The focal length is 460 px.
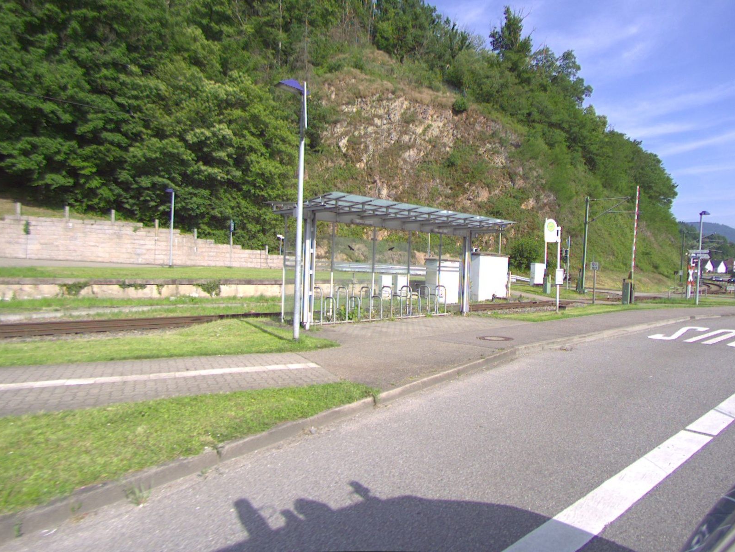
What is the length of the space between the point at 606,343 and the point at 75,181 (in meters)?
42.1

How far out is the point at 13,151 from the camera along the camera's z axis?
33413mm

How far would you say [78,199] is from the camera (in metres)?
38.9

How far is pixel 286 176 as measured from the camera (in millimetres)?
48869

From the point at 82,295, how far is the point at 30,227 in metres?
20.8

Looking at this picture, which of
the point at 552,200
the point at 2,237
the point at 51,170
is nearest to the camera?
the point at 2,237

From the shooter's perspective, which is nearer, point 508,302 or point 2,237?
point 508,302

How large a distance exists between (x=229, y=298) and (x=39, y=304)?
7221mm

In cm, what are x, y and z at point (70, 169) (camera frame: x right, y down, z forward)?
(-2505, -864, 3861)

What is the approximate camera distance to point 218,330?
408 inches

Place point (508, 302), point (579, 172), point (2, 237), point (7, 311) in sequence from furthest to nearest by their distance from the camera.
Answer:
1. point (579, 172)
2. point (2, 237)
3. point (508, 302)
4. point (7, 311)

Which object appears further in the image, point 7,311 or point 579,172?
point 579,172

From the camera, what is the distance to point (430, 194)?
5681 cm

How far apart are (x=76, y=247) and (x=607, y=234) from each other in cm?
5924

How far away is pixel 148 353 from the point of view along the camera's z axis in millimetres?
7121

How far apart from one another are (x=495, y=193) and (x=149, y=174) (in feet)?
134

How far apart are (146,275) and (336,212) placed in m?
13.2

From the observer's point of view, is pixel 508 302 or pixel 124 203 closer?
pixel 508 302

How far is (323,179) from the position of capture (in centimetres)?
5180

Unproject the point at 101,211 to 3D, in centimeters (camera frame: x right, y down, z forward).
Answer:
(-2287, -533, 3945)

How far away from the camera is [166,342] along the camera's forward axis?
30.8ft

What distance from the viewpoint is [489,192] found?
194 feet

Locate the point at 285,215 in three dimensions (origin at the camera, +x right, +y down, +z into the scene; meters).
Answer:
(-2.02, -1.44, 11.31)
